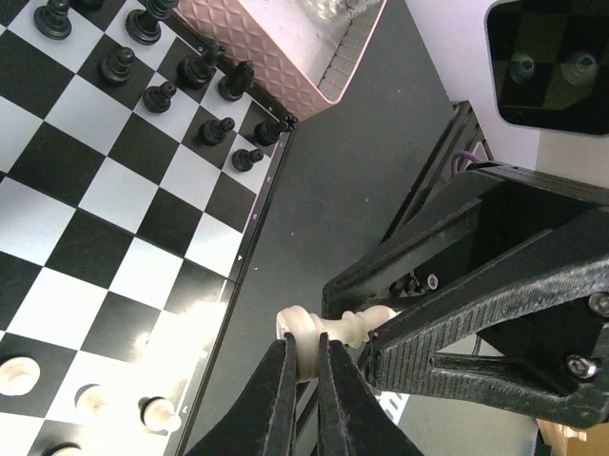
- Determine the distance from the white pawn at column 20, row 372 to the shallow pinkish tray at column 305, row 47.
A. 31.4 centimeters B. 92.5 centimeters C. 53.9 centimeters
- A.
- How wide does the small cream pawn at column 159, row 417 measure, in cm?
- 1.8 centimeters.
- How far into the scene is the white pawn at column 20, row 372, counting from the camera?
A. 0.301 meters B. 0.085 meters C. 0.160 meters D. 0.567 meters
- C.
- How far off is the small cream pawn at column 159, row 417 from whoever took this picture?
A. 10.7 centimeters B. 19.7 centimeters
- B.
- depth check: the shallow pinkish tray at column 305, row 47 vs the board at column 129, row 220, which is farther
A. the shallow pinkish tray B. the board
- A.
